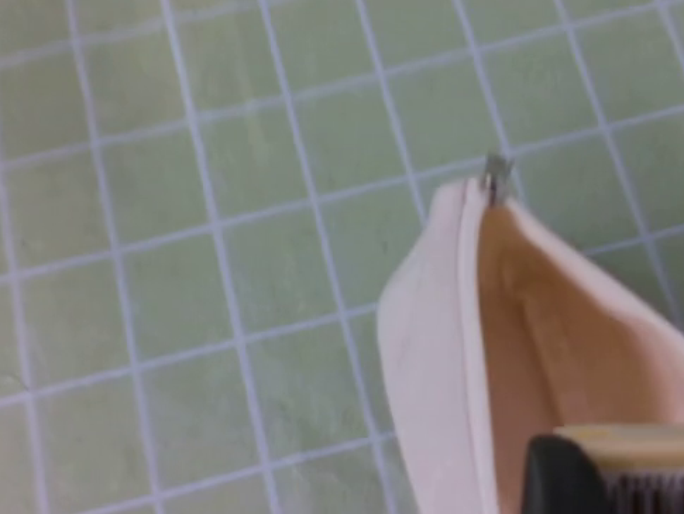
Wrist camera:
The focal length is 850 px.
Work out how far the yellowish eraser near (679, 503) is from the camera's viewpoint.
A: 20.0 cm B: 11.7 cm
B: 11.7 cm

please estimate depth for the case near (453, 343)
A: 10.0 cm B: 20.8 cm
B: 20.8 cm

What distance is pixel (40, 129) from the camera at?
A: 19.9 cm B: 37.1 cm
B: 37.1 cm

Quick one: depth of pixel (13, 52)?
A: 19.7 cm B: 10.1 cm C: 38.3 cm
C: 38.3 cm

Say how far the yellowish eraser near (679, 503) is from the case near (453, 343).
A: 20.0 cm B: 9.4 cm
B: 9.4 cm

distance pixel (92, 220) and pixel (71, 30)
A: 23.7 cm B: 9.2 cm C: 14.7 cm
B: 9.2 cm

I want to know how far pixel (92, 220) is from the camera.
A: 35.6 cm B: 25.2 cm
A: 35.6 cm

